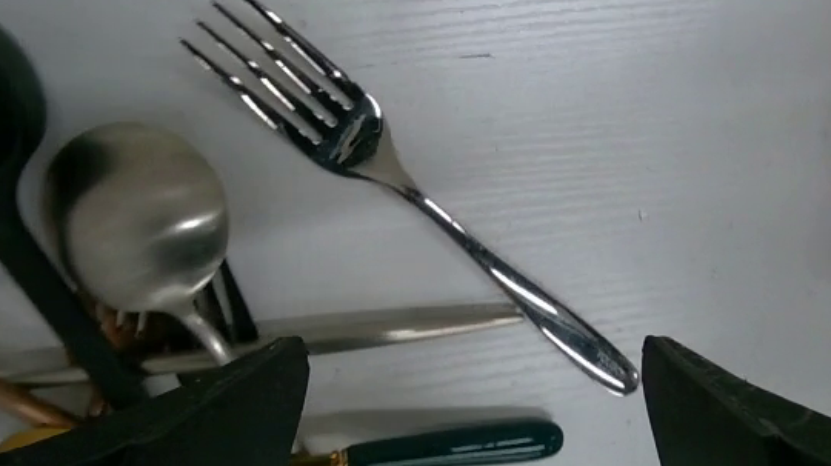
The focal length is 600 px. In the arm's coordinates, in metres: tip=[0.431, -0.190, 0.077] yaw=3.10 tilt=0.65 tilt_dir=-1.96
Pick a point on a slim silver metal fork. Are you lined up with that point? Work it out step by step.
Slim silver metal fork: at (440, 216)
Where the gripper would land if lowered straight down: (431, 283)
Error right in the picture ≈ 0.003 m
Error up in the picture ≈ 0.024 m
Picture right, in the arm's axes = (cos(yaw), sin(yaw)) = (cos(3.10), sin(3.10)) = (-0.999, 0.042)
Picture up, in the arm's axes = (-sin(yaw), cos(yaw)) = (-0.042, -0.999)
Move = error right · picture right + error up · picture up = 0.003 · (-0.999, 0.042) + 0.024 · (-0.042, -0.999) = (-0.004, -0.024) m
Goal = tip + move = (0.431, -0.190) + (-0.004, -0.024) = (0.427, -0.214) m
Length of the move = √((-0.004)² + (-0.024)²) = 0.024 m
Lined up (within 0.02 m)? 0.024 ≥ 0.02, so no
